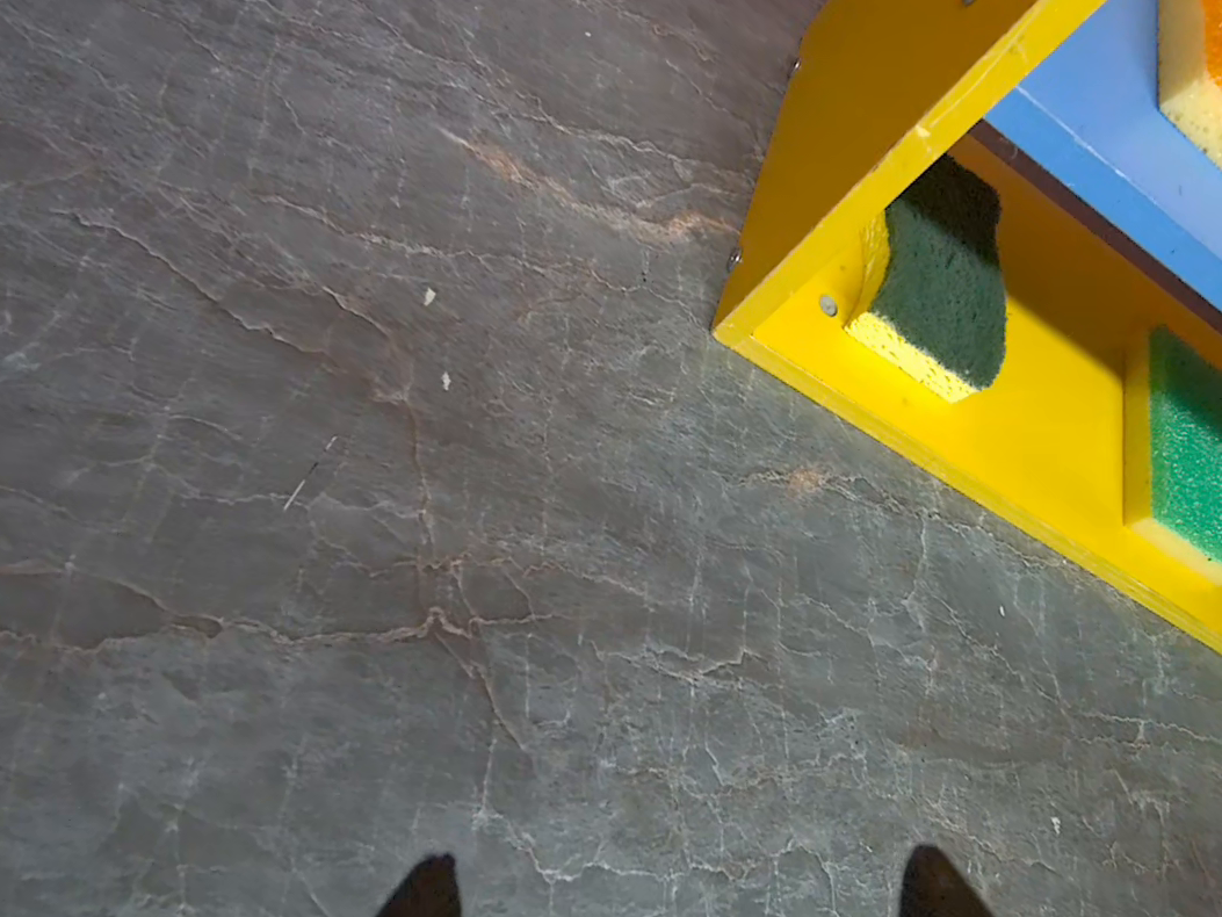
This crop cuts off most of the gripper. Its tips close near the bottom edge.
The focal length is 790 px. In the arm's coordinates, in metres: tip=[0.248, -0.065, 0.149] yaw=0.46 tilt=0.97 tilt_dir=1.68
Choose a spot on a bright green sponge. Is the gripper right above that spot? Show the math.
Bright green sponge: pixel (1187, 489)
Spot straight below the gripper: (424, 860)
Gap right in the image ≈ 0.338 m
Gap up in the image ≈ 0.147 m
Image right, in the arm's axes = (cos(yaw), sin(yaw)) = (cos(0.46), sin(0.46)) = (0.896, 0.444)
Image up, in the arm's axes = (-sin(yaw), cos(yaw)) = (-0.444, 0.896)
Move = gap right × image right + gap up × image up = 0.338 × (0.896, 0.444) + 0.147 × (-0.444, 0.896) = (0.238, 0.282) m
Goal = tip + move = (0.248, -0.065) + (0.238, 0.282) = (0.486, 0.217) m
Length of the move = √(0.238² + 0.282²) = 0.369 m
Lined up (within 0.02 m)? 0.369 ≥ 0.02, so no
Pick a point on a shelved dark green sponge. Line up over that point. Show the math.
Shelved dark green sponge: pixel (932, 319)
Spot straight below the gripper: (424, 860)
Gap right in the image ≈ 0.178 m
Gap up in the image ≈ 0.190 m
Image right, in the arm's axes = (cos(yaw), sin(yaw)) = (cos(0.46), sin(0.46)) = (0.896, 0.444)
Image up, in the arm's axes = (-sin(yaw), cos(yaw)) = (-0.444, 0.896)
Move = gap right × image right + gap up × image up = 0.178 × (0.896, 0.444) + 0.190 × (-0.444, 0.896) = (0.075, 0.249) m
Goal = tip + move = (0.248, -0.065) + (0.075, 0.249) = (0.323, 0.184) m
Length of the move = √(0.075² + 0.249²) = 0.260 m
Lined up already (within 0.02 m)? 0.260 ≥ 0.02, so no
